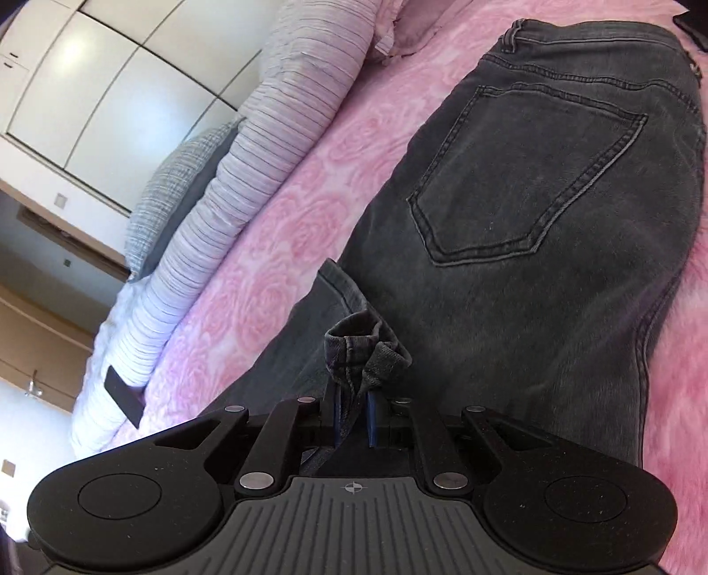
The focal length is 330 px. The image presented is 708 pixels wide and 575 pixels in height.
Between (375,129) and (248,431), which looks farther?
(375,129)

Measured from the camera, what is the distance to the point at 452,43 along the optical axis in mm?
389

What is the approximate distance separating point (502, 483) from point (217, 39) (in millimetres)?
1794

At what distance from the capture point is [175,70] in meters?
1.128

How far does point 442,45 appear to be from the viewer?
40.4cm

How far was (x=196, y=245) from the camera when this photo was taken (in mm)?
558

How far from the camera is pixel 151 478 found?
0.172 ft

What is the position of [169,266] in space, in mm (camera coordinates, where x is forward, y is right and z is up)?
(579, -347, 77)

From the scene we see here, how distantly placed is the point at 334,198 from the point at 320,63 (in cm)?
26.9

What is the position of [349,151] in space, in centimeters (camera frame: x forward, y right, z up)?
(44.4, 0.9, 22.7)

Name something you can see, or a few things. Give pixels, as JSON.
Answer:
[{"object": "back pocket", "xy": [526, 177]}]

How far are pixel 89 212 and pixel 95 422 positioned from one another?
4.380 feet

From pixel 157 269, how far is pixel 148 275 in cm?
3.4

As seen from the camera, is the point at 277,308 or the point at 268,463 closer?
the point at 268,463

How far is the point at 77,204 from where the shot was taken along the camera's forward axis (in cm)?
135.8

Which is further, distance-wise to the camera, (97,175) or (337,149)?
(97,175)

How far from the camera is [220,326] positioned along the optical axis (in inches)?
19.83

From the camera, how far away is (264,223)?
536 mm
